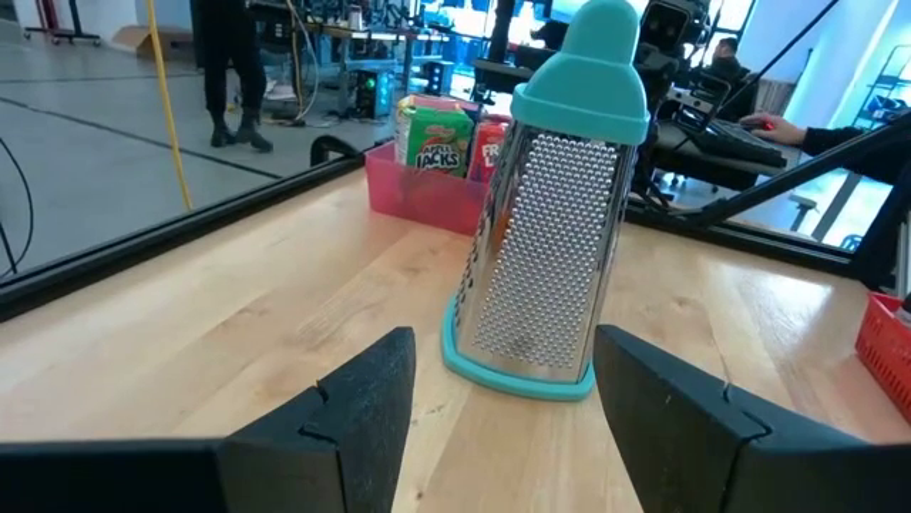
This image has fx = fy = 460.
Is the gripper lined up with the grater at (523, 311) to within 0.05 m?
No

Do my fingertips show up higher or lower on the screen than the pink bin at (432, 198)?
Lower

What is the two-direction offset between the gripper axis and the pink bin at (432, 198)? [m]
0.04 m left and 0.06 m down

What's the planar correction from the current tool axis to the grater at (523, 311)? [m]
0.03 m right and 0.08 m down

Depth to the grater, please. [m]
0.30 m

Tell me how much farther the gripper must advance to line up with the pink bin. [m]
0.44 m

